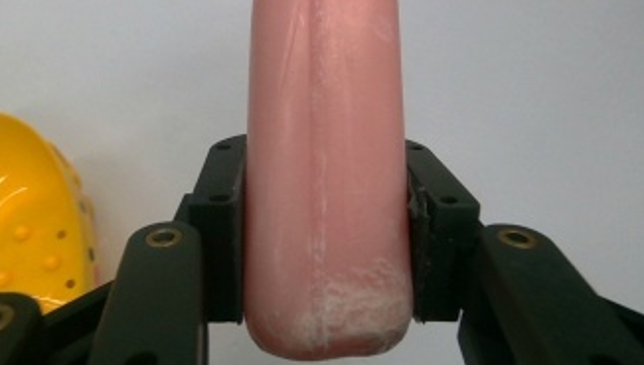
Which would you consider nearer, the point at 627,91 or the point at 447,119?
the point at 447,119

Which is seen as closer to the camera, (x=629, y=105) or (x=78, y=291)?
(x=78, y=291)

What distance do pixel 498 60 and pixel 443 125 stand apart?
6.7cm

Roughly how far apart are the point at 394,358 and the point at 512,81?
0.618ft

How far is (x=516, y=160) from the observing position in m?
0.26

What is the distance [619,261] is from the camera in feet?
0.81

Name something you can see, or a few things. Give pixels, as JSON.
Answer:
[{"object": "sausage", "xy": [324, 152]}]

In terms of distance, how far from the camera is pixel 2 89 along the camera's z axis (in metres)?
0.24

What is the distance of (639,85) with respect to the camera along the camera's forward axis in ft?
0.97

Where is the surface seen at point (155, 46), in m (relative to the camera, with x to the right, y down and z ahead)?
(-0.105, -0.086, 0.261)

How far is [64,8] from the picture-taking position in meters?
0.26

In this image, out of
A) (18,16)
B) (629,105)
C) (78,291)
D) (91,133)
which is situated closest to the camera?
(78,291)

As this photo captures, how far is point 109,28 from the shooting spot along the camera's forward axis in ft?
0.86

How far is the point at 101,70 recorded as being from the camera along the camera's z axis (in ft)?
0.82

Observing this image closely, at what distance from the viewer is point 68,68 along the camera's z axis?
0.25m

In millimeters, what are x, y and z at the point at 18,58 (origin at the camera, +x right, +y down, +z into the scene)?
(-185, -76, 246)

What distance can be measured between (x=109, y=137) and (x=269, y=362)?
0.15 metres
